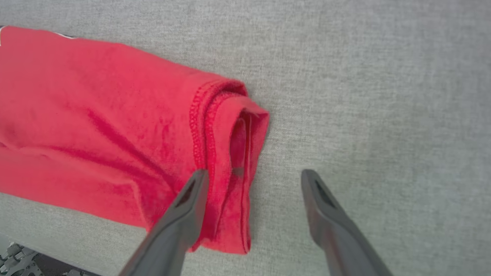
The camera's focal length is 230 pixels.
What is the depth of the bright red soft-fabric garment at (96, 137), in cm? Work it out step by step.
True size ~ 12.5 cm
Edge pixels: (76, 209), (124, 45)
Apparent size = sqrt((124 - 76)**2 + (209 - 45)**2) = 171 px
Distance from the camera = focal length * true size / apparent size = 230 * 12.5 / 171 = 16.8 cm
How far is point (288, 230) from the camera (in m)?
0.142
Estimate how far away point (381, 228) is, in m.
0.129
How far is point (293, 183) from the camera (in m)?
0.139
